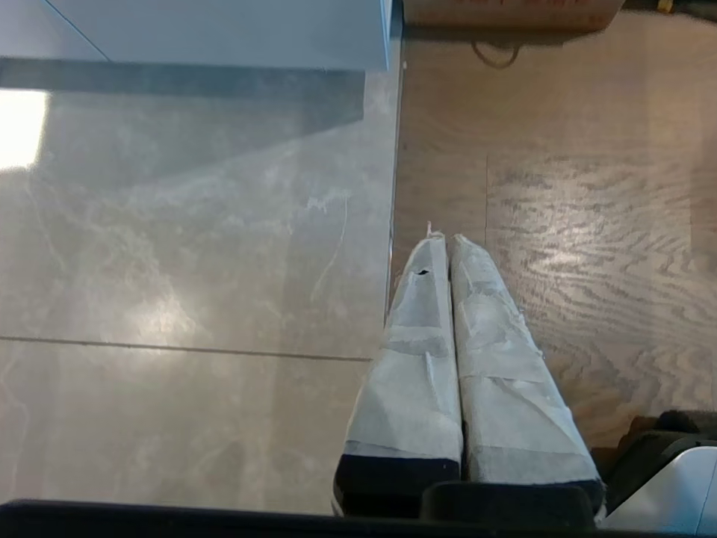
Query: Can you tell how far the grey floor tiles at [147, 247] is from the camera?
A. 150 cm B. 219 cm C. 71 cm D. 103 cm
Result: C. 71 cm
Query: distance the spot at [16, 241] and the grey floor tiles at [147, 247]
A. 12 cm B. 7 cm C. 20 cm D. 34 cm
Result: C. 20 cm
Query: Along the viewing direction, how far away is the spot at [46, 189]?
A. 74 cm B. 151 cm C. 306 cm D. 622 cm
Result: A. 74 cm
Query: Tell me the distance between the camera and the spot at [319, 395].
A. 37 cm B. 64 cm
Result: B. 64 cm
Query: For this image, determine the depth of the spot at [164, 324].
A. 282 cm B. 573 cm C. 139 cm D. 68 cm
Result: D. 68 cm
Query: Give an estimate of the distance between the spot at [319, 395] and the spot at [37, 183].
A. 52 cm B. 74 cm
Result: A. 52 cm
